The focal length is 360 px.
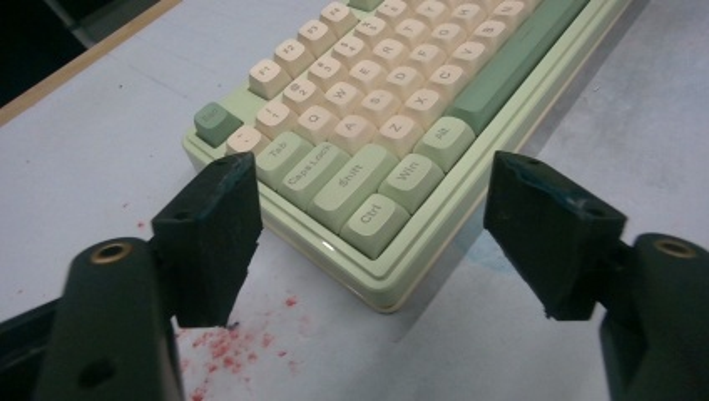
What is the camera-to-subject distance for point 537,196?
0.088 m

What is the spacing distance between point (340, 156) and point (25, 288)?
0.191 m

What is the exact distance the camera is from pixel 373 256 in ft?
0.438

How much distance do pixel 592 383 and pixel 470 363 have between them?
0.121 feet

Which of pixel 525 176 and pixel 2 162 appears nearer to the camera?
pixel 525 176

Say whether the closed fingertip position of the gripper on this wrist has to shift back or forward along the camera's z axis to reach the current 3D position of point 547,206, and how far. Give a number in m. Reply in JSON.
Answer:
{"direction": "back", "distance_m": 0.023}

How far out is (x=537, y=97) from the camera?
0.526 feet

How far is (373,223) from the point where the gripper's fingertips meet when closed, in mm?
29

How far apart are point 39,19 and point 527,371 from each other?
1720 millimetres

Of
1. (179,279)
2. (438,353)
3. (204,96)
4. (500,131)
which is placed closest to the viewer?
(179,279)

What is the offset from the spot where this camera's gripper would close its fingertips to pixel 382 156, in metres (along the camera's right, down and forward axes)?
(0.006, -0.014, 0.041)

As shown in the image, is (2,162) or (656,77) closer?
(656,77)

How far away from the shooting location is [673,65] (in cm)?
17.6

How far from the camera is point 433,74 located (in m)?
0.171

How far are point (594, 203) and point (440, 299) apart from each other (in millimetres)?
76

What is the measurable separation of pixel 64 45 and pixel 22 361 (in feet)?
5.565

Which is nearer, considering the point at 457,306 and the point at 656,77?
the point at 457,306

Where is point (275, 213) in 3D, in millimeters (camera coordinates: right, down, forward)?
(-34, 5, 154)

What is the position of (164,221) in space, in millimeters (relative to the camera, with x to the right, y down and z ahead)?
(-39, 4, 74)

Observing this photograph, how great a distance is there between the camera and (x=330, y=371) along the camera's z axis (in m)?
0.136

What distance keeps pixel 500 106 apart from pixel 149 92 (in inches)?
10.37

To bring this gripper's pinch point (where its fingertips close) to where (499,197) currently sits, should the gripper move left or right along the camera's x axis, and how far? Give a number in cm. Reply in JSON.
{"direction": "right", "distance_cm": 3.6}

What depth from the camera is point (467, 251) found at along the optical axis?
0.489 ft

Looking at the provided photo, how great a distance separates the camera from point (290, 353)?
0.143 meters

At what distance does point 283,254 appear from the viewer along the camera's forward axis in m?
0.170

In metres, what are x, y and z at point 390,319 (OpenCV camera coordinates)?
(0.014, 0.046, 0.141)

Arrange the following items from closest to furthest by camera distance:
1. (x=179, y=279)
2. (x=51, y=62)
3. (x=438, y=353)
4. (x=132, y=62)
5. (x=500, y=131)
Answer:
(x=179, y=279)
(x=438, y=353)
(x=500, y=131)
(x=132, y=62)
(x=51, y=62)
